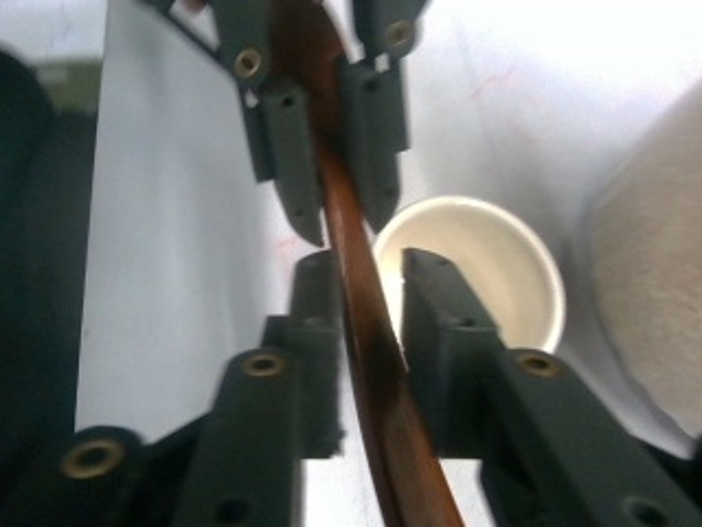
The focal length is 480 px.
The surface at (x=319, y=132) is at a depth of 0.133 m.
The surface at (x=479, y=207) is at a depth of 0.159 m.
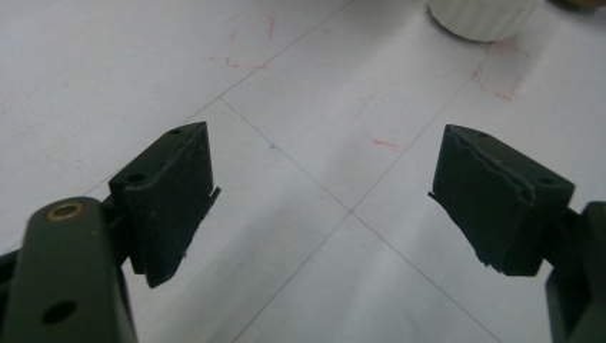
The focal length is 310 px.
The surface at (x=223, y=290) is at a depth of 0.126 m.
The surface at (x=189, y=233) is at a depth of 0.090 m.
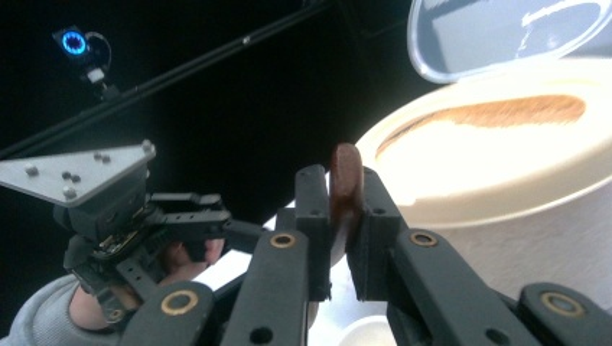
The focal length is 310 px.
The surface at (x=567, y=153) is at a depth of 0.156 m.
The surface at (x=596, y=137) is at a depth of 0.156 m.
